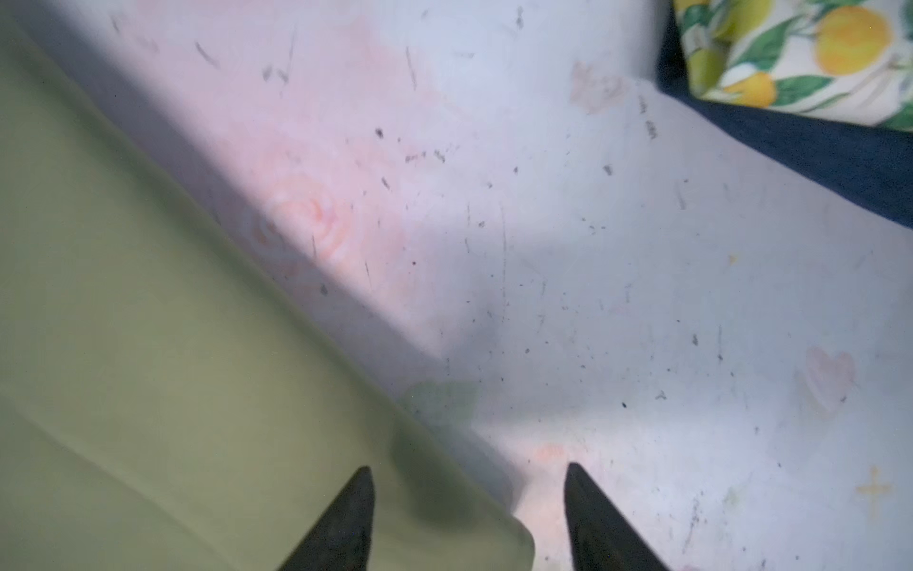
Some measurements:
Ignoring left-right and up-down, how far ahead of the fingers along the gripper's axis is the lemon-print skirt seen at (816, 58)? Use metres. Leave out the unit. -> 0.075
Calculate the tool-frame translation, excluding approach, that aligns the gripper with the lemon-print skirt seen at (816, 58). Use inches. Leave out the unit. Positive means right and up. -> [+5.0, +4.2]
